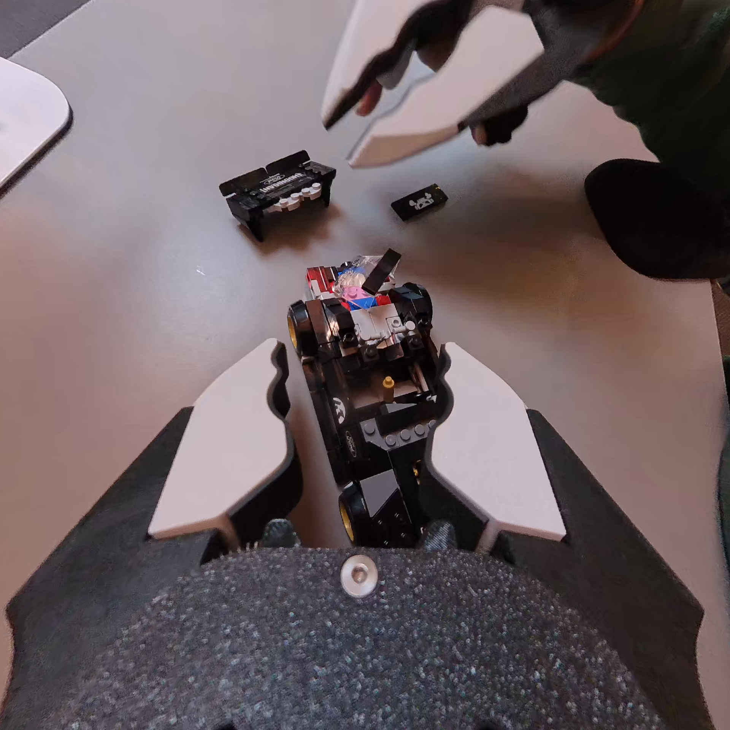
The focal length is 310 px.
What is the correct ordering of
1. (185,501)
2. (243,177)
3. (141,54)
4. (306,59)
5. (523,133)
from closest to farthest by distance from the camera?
1. (185,501)
2. (243,177)
3. (141,54)
4. (306,59)
5. (523,133)

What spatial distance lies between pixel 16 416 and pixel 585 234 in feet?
1.322

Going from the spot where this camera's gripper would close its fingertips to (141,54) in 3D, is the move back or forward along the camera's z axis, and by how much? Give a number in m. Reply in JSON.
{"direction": "forward", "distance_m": 0.065}

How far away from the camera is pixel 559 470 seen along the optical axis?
72 millimetres

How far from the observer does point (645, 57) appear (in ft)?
0.594

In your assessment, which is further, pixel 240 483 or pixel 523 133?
pixel 523 133

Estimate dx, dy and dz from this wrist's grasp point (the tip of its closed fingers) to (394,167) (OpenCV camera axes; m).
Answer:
(0.024, -0.144, 0.095)

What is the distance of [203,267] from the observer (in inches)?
6.85

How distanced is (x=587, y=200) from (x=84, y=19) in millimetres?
417

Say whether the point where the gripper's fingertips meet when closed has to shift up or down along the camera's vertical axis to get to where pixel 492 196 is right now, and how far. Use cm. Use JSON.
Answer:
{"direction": "up", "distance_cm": 13.3}

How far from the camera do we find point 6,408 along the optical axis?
131 mm

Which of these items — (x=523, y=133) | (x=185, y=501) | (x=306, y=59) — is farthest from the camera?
(x=523, y=133)

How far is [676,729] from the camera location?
0.128 feet

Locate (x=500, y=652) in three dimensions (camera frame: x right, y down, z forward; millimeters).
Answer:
(18, 39, 42)

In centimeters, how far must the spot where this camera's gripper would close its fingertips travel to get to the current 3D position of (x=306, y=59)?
26.7

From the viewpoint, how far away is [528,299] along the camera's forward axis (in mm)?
233

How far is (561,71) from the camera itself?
0.129 metres

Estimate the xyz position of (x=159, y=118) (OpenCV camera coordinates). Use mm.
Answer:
(-132, -158, 197)

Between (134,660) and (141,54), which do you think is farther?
(141,54)

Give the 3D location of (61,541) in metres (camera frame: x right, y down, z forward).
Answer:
(-0.121, 0.070, 0.122)

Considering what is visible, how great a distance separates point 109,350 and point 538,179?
356 mm

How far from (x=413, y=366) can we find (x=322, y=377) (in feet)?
0.161

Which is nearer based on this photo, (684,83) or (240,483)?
(240,483)

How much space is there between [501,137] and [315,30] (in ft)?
0.756

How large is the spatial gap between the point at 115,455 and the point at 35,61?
24.6 cm

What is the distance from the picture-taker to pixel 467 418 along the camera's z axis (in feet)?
0.281

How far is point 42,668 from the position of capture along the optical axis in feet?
0.138
